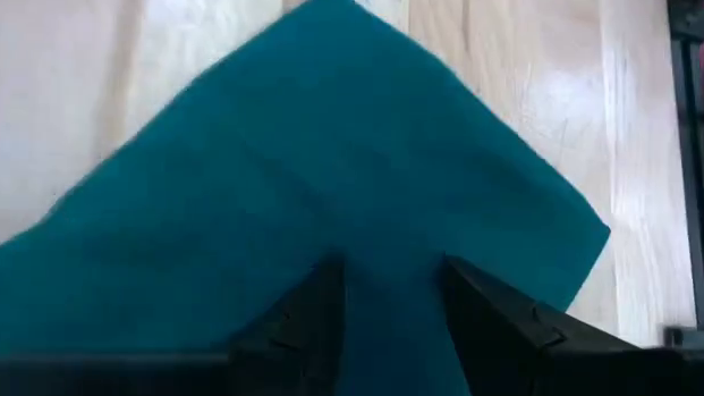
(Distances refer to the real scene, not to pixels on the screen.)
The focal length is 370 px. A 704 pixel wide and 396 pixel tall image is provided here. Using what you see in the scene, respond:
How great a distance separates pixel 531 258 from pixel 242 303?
9.7 centimetres

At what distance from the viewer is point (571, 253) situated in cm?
13.1

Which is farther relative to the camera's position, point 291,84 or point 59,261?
point 291,84

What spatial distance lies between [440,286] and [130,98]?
11.0 cm

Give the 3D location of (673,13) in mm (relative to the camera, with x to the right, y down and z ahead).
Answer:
(159, -91, 179)

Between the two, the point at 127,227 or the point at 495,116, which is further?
the point at 495,116

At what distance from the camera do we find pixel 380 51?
12.7 cm

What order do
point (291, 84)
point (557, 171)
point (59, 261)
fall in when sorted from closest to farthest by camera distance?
point (59, 261)
point (291, 84)
point (557, 171)

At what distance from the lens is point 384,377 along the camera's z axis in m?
0.109

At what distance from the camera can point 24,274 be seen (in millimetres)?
92

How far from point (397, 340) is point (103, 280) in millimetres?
83

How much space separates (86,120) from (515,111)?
0.479ft

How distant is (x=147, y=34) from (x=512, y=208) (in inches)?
5.16

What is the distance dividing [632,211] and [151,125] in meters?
0.185

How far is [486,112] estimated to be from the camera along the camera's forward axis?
13.4cm

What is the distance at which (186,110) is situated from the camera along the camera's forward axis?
109mm

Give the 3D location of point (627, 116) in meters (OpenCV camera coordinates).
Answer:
(0.123, -0.037, 0.161)

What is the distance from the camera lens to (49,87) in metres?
0.103

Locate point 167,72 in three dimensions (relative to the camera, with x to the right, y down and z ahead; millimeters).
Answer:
(-56, -38, 112)

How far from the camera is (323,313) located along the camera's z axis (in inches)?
2.86

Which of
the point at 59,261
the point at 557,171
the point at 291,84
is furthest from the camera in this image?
the point at 557,171

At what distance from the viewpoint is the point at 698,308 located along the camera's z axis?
0.155 metres

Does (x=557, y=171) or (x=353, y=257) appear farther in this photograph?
(x=557, y=171)
